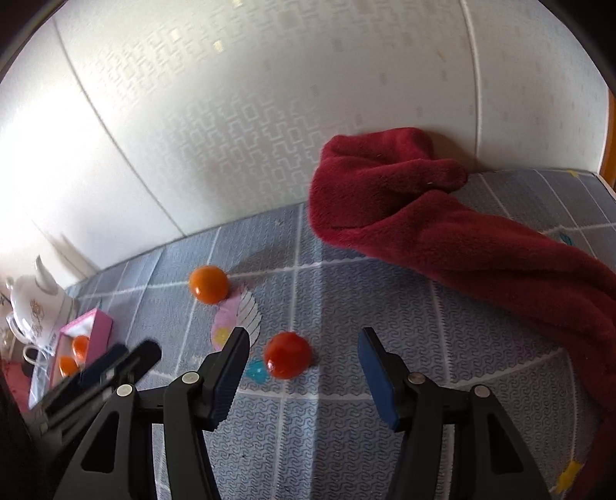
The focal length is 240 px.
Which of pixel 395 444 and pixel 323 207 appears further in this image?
pixel 323 207

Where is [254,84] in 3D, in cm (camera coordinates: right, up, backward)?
(-4.3, 16.2, -15.9)

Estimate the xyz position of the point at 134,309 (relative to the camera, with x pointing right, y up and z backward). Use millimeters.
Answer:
(-212, -51, -241)

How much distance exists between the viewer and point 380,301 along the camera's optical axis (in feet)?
0.52

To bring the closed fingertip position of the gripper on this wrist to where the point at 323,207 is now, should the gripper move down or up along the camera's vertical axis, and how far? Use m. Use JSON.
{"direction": "up", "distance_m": 0.076}

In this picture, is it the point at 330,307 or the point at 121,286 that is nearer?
the point at 330,307

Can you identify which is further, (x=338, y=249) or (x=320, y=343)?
(x=338, y=249)

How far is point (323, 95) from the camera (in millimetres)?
169

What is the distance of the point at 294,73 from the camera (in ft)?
0.50

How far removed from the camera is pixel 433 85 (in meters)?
0.14

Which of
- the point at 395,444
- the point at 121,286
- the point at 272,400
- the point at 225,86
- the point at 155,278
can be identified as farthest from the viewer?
the point at 121,286

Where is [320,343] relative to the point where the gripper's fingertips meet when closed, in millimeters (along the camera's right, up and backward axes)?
(10, -13, -23)

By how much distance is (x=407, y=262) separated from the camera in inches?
5.38

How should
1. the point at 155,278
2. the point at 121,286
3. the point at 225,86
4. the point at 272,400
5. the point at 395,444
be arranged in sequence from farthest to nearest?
the point at 121,286 → the point at 155,278 → the point at 225,86 → the point at 272,400 → the point at 395,444

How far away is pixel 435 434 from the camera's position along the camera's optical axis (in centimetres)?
4.7

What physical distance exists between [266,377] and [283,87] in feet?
0.77

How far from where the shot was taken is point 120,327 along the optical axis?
0.23 meters

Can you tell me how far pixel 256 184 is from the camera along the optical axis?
9.69 inches

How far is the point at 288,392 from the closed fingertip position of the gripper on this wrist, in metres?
0.05

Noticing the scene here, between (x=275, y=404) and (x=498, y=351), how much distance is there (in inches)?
5.89

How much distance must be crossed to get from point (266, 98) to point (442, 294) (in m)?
0.22

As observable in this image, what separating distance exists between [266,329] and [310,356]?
4.8 cm

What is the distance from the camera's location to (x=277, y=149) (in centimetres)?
21.4

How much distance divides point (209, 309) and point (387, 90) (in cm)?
25.9

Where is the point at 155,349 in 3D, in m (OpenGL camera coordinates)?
(-0.103, -0.057, -0.136)

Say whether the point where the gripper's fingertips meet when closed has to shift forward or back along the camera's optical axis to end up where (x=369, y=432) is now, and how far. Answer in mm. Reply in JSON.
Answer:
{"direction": "back", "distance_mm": 21}

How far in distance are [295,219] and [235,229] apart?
75mm
